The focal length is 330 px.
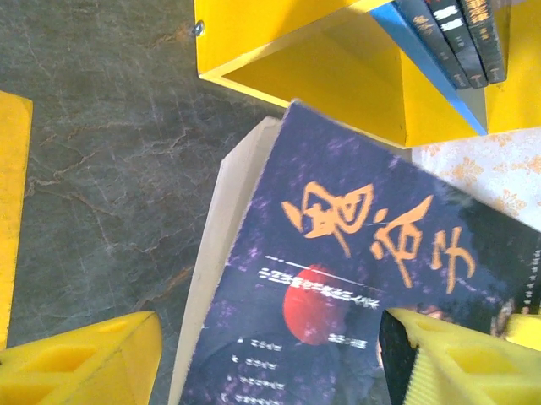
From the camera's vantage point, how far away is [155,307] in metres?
0.22

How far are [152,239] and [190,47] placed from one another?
0.485 feet

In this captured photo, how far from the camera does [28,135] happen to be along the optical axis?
0.15 metres

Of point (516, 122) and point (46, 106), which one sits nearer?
point (46, 106)

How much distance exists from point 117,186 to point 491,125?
59.6cm

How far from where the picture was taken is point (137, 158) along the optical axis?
21.4cm

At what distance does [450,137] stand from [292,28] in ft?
1.66

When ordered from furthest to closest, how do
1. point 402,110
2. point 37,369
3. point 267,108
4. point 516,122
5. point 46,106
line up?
point 402,110 > point 516,122 > point 267,108 > point 46,106 > point 37,369

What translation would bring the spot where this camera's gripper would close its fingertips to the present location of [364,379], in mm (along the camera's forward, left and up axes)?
(61, -45, -48)

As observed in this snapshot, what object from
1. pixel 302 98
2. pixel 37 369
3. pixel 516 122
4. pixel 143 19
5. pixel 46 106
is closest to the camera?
pixel 37 369

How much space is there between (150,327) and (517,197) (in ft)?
2.41

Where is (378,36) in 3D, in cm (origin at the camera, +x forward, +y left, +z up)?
(54.6, -18.5, 27.6)

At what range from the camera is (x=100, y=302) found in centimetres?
19.0

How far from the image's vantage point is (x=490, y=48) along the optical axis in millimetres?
242

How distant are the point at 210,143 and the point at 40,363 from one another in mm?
211

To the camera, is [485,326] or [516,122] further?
[516,122]

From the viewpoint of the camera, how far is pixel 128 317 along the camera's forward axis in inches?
3.38

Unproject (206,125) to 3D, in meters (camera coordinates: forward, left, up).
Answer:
(0.261, 0.047, 0.061)

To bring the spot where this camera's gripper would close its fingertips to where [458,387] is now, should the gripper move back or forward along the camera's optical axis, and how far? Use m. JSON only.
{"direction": "back", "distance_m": 0.038}

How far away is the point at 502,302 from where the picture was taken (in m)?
0.21

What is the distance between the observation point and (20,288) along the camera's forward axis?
161 mm

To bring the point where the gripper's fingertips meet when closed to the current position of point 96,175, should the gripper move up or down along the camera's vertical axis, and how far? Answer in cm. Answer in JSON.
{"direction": "up", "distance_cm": 5.1}

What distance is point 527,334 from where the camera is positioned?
0.645ft

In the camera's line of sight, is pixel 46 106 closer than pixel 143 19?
Yes

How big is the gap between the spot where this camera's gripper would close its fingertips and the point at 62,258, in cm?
13.8

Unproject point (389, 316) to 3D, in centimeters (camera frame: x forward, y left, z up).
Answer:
(8.6, -3.2, -3.0)

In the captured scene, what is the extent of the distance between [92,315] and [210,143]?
14.6cm
